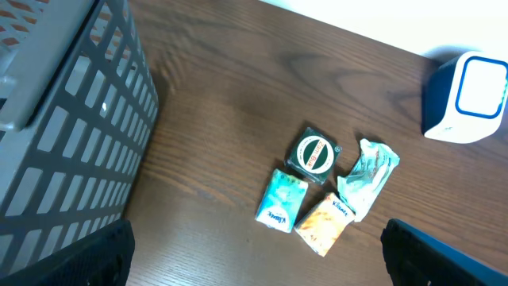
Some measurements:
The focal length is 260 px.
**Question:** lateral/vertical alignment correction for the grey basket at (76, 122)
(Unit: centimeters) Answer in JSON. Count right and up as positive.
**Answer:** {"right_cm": -11.6, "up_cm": 1.1}

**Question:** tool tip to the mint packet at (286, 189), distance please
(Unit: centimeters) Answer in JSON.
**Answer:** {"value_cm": 26.8}

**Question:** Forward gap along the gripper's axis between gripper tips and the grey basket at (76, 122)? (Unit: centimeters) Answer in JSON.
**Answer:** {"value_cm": 8.4}

